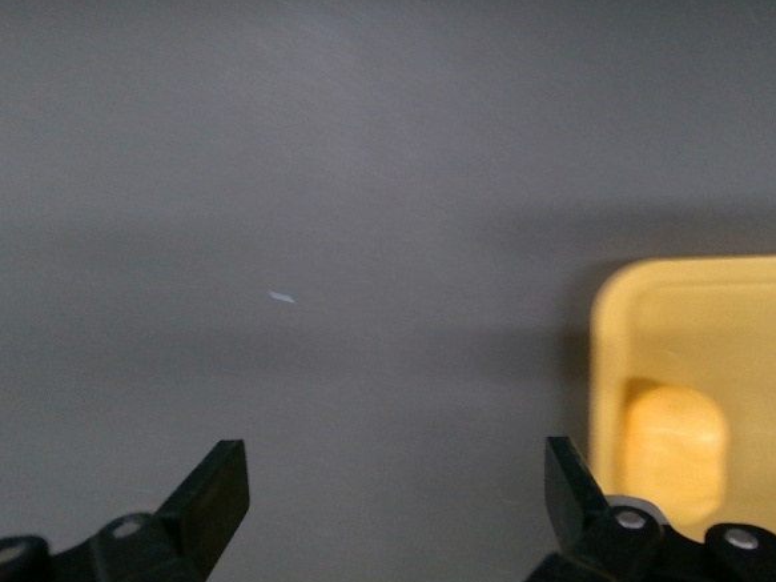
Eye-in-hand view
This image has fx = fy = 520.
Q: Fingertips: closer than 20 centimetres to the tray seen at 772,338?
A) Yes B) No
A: B) No
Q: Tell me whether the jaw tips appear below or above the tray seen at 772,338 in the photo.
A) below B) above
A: A) below
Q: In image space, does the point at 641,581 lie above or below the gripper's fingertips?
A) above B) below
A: B) below
